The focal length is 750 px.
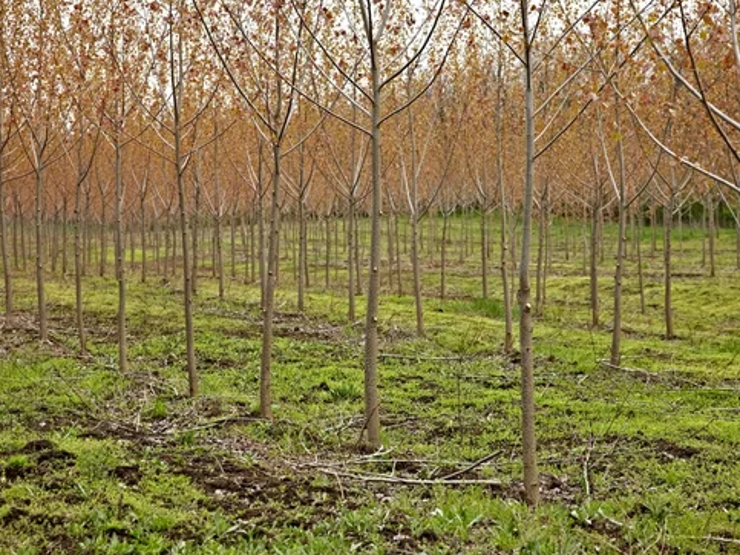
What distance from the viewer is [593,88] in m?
4.85

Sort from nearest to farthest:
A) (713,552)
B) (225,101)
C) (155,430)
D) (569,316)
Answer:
(713,552), (155,430), (225,101), (569,316)

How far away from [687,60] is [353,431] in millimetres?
4668

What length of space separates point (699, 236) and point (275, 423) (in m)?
36.1

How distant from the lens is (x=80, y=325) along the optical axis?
1127cm

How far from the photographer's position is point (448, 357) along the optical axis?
1177 cm

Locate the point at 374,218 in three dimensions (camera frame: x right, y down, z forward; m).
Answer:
(0.04, -0.52, 6.69)

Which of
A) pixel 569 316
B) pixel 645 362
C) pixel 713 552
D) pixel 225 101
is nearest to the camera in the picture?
pixel 713 552

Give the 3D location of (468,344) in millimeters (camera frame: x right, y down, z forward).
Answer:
(1692, 1149, 12948)

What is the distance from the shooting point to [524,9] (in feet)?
17.2

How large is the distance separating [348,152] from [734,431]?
11.0 meters

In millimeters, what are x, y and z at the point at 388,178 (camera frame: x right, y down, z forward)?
(504, -2687, 20500)

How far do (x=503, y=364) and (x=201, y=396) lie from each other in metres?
4.96

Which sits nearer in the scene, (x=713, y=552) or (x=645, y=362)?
(x=713, y=552)

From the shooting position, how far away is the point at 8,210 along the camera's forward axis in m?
34.6

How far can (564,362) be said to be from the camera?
1151 cm

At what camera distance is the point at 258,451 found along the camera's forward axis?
22.3 feet

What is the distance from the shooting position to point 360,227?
4971 cm

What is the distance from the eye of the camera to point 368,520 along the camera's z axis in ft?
16.6

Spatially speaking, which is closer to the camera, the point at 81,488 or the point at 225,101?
the point at 81,488

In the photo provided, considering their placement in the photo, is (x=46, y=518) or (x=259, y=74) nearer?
(x=46, y=518)

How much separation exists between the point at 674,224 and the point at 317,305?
36697 millimetres

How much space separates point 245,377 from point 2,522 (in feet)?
17.2
